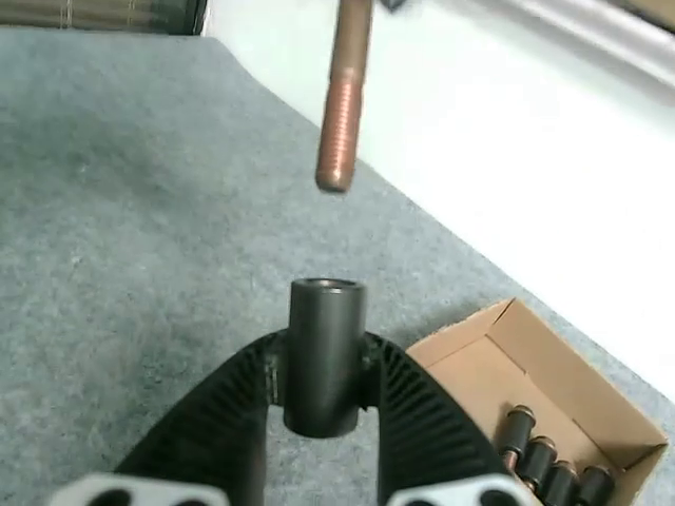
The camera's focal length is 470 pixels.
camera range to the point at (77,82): 20.9 in.
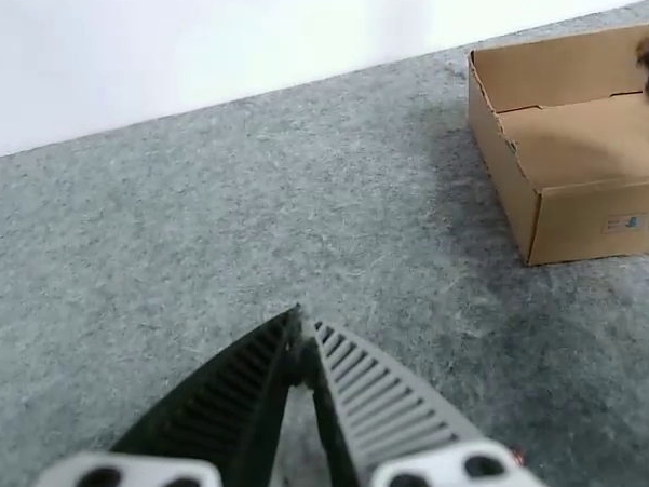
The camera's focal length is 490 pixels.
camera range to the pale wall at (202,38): 16.3 in.
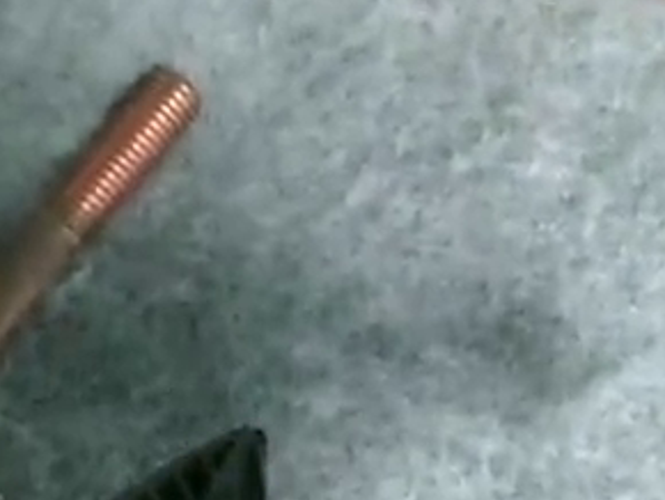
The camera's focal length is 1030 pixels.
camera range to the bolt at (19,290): 6.0 in.
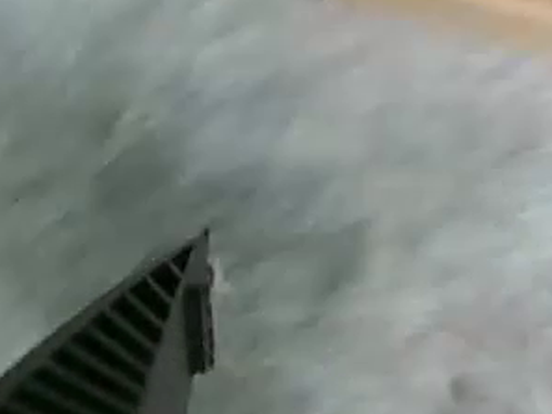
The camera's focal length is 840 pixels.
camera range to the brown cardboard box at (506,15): 12.6 in.
